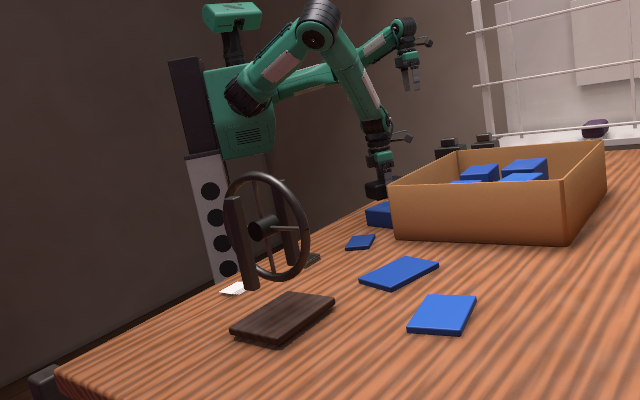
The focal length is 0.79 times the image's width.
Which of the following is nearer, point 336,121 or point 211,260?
point 211,260

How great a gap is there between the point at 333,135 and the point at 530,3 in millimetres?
1511

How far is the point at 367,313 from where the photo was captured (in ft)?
2.91

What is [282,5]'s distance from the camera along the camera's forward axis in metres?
3.41

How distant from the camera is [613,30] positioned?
210.3 cm

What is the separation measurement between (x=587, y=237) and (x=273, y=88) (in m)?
0.90

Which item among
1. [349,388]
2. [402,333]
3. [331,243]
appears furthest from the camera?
[331,243]

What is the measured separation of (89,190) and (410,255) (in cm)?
227.8

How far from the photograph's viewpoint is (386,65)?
306.4 centimetres

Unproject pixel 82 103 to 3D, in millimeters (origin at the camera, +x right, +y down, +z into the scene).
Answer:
(-1317, -535, 2822)

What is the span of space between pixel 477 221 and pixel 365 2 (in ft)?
7.50

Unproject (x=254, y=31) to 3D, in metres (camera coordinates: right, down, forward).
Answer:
(-0.466, -1.200, 3.624)

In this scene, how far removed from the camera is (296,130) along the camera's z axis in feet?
11.95

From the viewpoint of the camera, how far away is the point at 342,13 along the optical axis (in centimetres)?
314.9

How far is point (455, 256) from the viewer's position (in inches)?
42.29

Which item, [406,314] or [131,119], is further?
[131,119]

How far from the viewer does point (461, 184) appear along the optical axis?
1.10 meters

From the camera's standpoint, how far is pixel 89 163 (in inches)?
112.13

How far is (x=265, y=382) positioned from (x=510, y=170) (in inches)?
31.61

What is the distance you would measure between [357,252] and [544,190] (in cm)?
43.9

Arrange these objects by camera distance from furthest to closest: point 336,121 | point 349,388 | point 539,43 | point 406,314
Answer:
point 336,121 → point 539,43 → point 406,314 → point 349,388

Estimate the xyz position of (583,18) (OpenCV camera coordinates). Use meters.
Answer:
(1.116, -0.769, 2.156)
